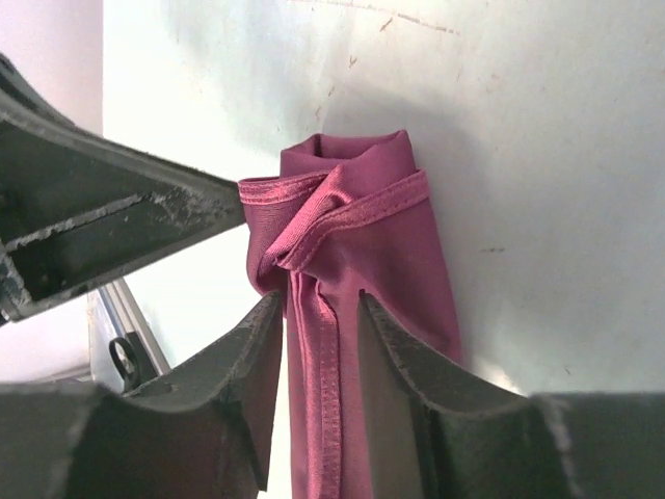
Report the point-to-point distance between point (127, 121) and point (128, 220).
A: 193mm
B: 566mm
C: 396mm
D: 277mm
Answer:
D
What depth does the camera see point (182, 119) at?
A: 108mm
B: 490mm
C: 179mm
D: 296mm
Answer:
D
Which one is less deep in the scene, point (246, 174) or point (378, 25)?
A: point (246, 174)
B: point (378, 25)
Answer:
B
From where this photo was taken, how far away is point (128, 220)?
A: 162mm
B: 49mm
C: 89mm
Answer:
A
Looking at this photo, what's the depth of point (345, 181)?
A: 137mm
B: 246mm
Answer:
A
